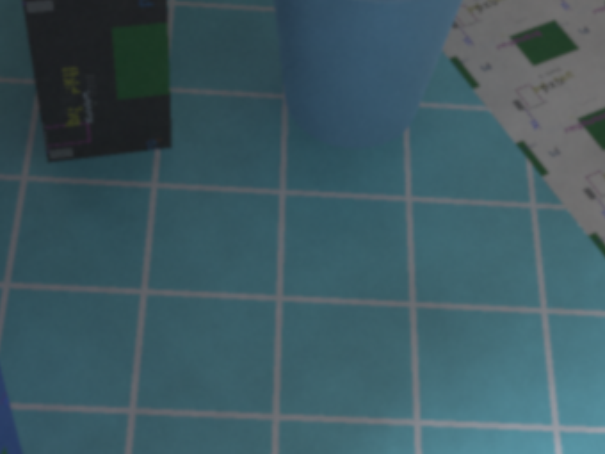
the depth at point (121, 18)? 50.4 cm.
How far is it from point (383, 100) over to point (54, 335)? 16.6 cm.
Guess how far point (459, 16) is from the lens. 63.1 cm.
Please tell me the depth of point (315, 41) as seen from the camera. 52.3 cm.
